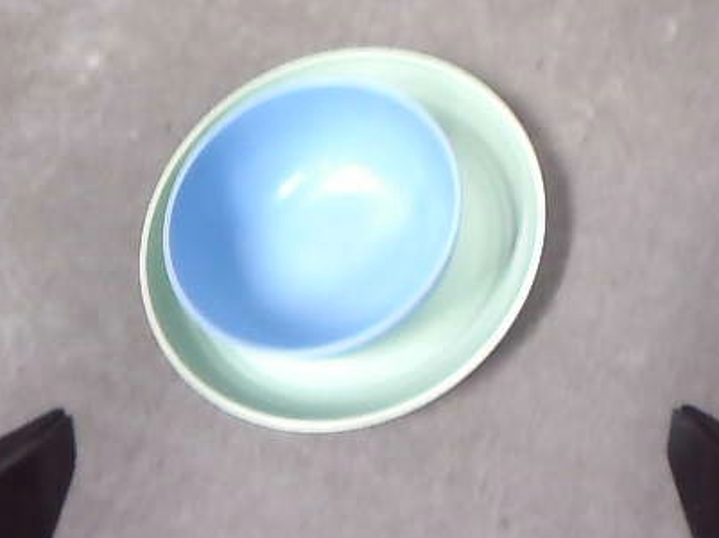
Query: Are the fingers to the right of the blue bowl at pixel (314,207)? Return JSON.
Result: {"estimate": true}
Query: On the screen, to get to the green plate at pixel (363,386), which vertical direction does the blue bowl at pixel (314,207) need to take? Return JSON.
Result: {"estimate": "down"}
